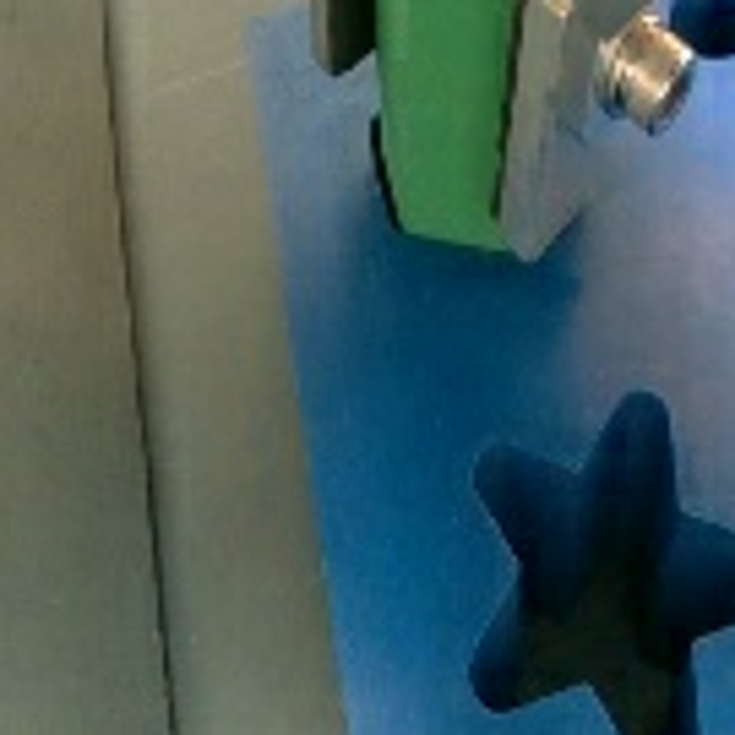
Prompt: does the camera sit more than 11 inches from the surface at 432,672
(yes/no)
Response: no

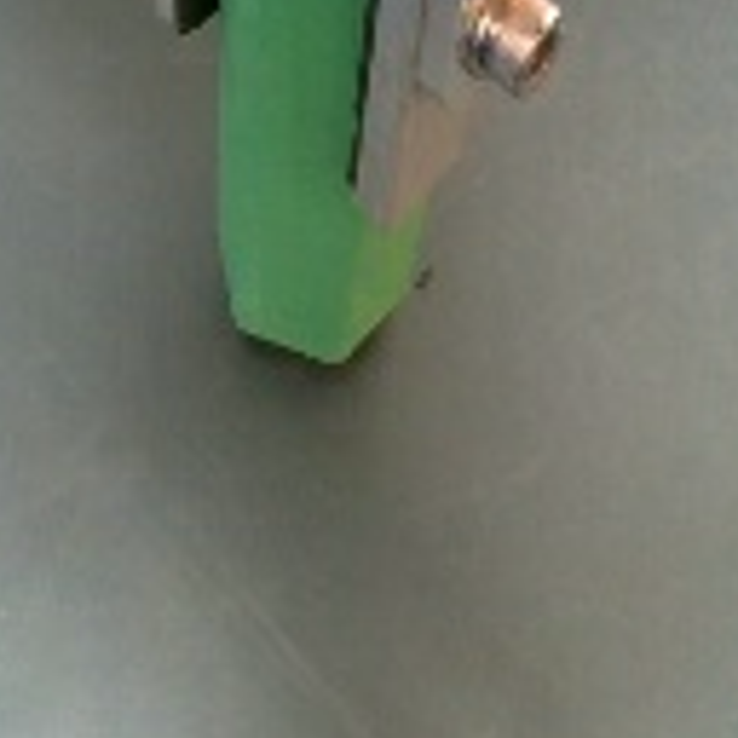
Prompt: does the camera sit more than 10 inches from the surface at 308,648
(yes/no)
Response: no

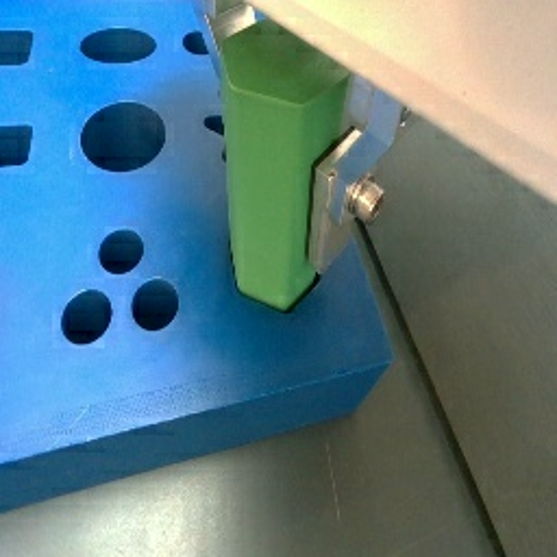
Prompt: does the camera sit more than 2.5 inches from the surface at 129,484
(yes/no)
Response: yes

